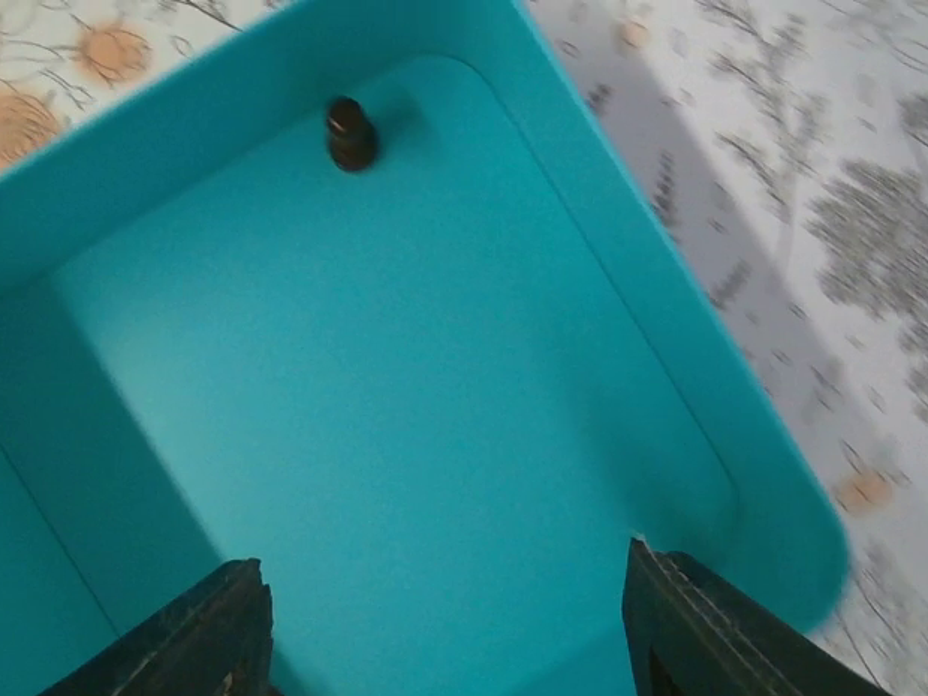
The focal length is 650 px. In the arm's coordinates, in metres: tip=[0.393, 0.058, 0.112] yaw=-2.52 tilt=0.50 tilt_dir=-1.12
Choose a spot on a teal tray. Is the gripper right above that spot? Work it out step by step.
Teal tray: at (214, 350)
Where the gripper would land: (436, 491)
Offset right in the picture ≈ -0.067 m
Offset up in the picture ≈ 0.043 m
Picture right, in the arm's axes = (cos(yaw), sin(yaw)) = (cos(-2.52), sin(-2.52)) = (-0.813, -0.582)
Picture up, in the arm's axes = (-sin(yaw), cos(yaw)) = (0.582, -0.813)
Move = offset right × picture right + offset up × picture up = -0.067 × (-0.813, -0.582) + 0.043 × (0.582, -0.813) = (0.079, 0.004) m
Goal = tip + move = (0.393, 0.058) + (0.079, 0.004) = (0.472, 0.062) m
Distance to move = √(0.079² + 0.004²) = 0.079 m
Lined up (within 0.02 m)? 0.079 ≥ 0.02, so no
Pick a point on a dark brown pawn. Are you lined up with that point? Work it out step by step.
Dark brown pawn: at (350, 130)
Where the gripper would land: (436, 491)
Offset right in the picture ≈ -0.023 m
Offset up in the picture ≈ 0.102 m
Picture right, in the arm's axes = (cos(yaw), sin(yaw)) = (cos(-2.52), sin(-2.52)) = (-0.813, -0.582)
Picture up, in the arm's axes = (-sin(yaw), cos(yaw)) = (0.582, -0.813)
Move = offset right × picture right + offset up × picture up = -0.023 × (-0.813, -0.582) + 0.102 × (0.582, -0.813) = (0.078, -0.070) m
Goal = tip + move = (0.393, 0.058) + (0.078, -0.070) = (0.471, -0.012) m
Distance to move = √(0.078² + (-0.070)²) = 0.105 m
Lined up (within 0.02 m)? 0.105 ≥ 0.02, so no
